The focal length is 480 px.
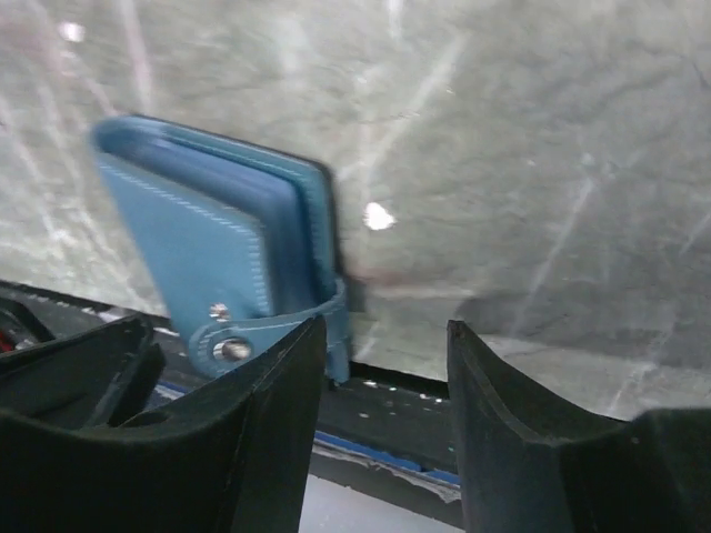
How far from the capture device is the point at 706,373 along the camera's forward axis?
116 millimetres

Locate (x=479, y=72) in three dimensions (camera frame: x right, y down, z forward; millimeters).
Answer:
(25, -40, 96)

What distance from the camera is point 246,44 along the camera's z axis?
0.121 meters

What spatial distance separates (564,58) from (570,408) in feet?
0.207

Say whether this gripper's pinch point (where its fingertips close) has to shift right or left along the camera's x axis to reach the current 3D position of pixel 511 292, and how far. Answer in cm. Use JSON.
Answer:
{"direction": "right", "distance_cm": 3.5}

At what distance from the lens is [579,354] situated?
0.438 ft

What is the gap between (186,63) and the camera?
13.5cm

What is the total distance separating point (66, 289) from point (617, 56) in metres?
0.321

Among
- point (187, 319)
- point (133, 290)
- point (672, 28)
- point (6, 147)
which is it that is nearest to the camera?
point (672, 28)

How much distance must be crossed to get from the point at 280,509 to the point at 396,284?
7.7 centimetres

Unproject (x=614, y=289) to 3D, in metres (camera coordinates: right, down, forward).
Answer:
(0.064, 0.006, 0.113)

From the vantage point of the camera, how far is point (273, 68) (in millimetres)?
121

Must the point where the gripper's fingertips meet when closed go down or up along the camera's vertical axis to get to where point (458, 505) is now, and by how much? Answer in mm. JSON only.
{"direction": "down", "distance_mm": 101}

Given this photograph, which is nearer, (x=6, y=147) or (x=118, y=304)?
(x=6, y=147)

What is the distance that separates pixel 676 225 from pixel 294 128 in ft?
0.312

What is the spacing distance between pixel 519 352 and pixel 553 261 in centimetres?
4.0

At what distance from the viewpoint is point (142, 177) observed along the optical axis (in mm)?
147

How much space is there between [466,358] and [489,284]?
3.6 cm

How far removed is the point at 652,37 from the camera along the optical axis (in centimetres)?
7.7

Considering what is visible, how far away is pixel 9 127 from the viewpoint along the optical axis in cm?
20.6

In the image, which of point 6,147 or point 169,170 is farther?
point 6,147

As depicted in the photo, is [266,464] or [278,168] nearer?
[266,464]

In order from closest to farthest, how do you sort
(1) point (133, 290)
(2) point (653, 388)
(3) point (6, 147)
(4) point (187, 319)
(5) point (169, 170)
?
(2) point (653, 388) → (5) point (169, 170) → (4) point (187, 319) → (3) point (6, 147) → (1) point (133, 290)

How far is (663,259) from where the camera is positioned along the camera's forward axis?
10.2 centimetres

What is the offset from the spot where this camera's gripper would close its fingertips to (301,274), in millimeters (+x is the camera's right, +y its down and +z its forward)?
(-25, -15, 3)

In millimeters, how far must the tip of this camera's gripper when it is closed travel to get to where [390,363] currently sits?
42

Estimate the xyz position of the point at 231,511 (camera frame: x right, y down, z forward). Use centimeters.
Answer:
(-1.7, 3.4, 6.8)
